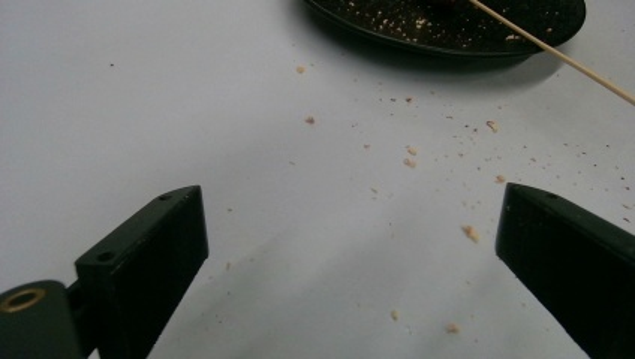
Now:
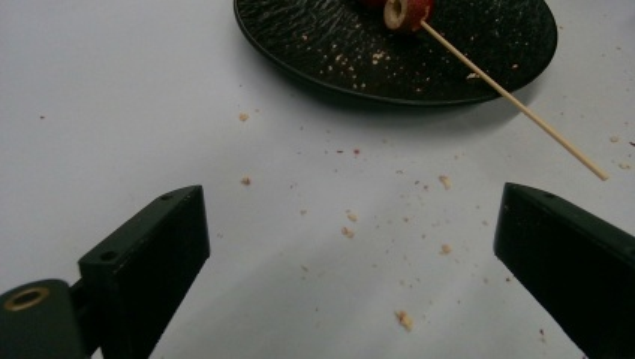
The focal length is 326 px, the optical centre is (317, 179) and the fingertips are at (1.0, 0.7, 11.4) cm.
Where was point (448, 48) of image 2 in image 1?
[488, 12]
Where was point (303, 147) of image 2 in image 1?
[358, 95]
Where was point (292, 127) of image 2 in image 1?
[347, 79]
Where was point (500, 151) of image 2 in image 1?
[539, 104]
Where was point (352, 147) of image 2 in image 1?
[404, 96]
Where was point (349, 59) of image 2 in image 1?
[395, 22]
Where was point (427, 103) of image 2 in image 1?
[474, 54]
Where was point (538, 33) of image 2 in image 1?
[566, 5]
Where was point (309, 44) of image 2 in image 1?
[357, 9]
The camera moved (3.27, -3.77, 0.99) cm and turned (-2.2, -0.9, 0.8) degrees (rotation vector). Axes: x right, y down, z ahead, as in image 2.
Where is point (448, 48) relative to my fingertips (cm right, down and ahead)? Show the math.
Same point in image 1: (488, 12)
Lens distortion: small
Without the rotation = (488, 12) rotated by (2.2, 0.9, -0.8) degrees = (496, -8)
Parallax in y = -8 - 48 = -56 px
Pixels from centre = -8 - 179 = -187 px
Depth = (focal length × move down - pixels from centre × move ahead) / parallax = (326 × (-3.77) - (-187) × 0.99) / (-56) = (-1229.02 - (-185.13)) / (-56) = -1043.89 / (-56) = 18.6 cm
Right of the camera = (x - centre x) × depth / focal length = (448 - 317) × 18.6 / 326 = 7.5 cm
Down from the camera = (y - centre y) × depth / focal length = (48 - 179) × 18.6 / 326 = -7.5 cm
From the fingertips = (right, down, depth) - fingertips = (7.5, -7.5, 18.6) - (1.0, 0.7, 11.4) = (6.5, -8.2, 7.2) cm
Would closing now pinch that exact spot? no
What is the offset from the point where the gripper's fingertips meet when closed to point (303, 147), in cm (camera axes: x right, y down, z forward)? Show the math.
Same point in image 1: (358, 95)
Lens distortion: small
Without the rotation = (358, 95) rotated by (2.2, 0.9, -0.8) degrees = (362, 81)
Parallax in y = 81 - 147 = -66 px
Pixels from centre = 81 - 179 = -98 px
Depth = (focal length × move down - pixels from centre × move ahead) / parallax = (326 × (-3.77) - (-98) × 0.99) / (-66) = (-1229.02 - (-97.02)) / (-66) = -1132 / (-66) = 17.2 cm
Right of the camera = (x - centre x) × depth / focal length = (303 - 317) × 17.2 / 326 = -0.7 cm
Down from the camera = (y - centre y) × depth / focal length = (147 - 179) × 17.2 / 326 = -1.7 cm
From the fingertips = (right, down, depth) - fingertips = (-0.7, -1.7, 17.2) - (1.0, 0.7, 11.4) = (-1.7, -2.4, 5.8) cm
Would closing now pinch that exact spot? no
